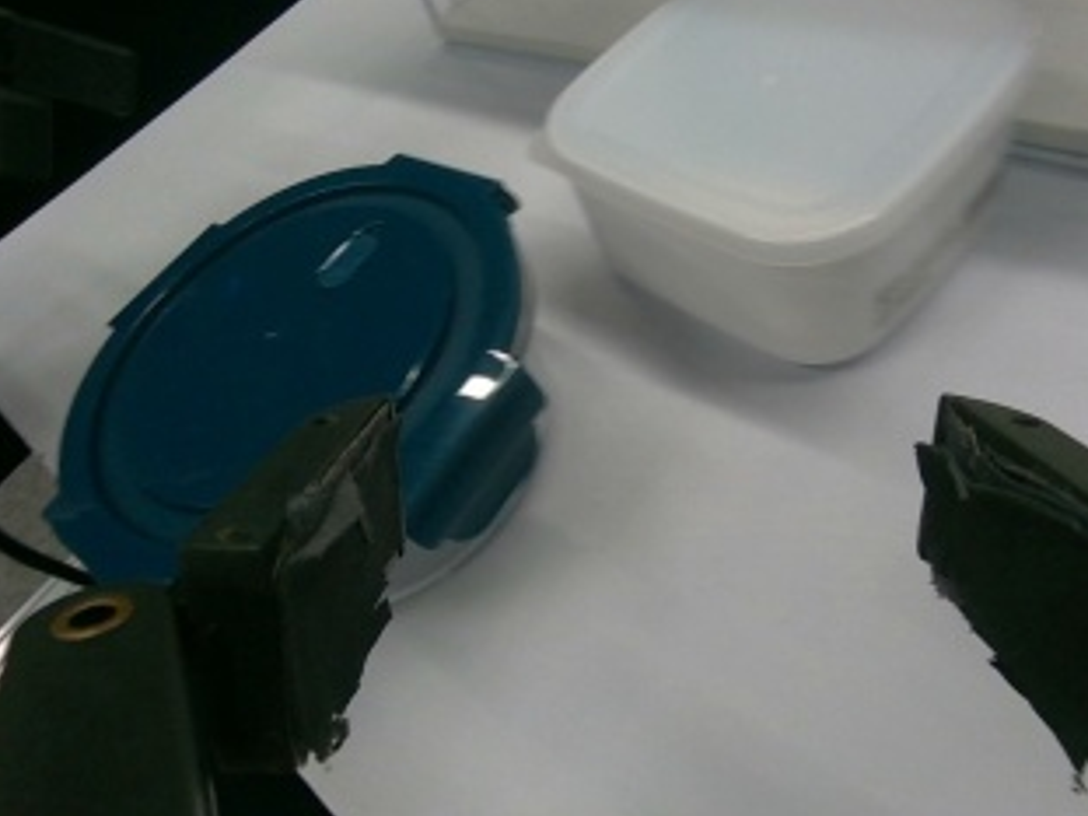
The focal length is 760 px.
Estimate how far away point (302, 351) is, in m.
0.212
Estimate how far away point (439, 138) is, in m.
0.378
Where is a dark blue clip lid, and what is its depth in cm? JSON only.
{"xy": [292, 369], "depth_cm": 20.9}
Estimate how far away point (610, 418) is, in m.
0.254
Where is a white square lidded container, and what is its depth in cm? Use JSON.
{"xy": [809, 159], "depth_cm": 20.2}
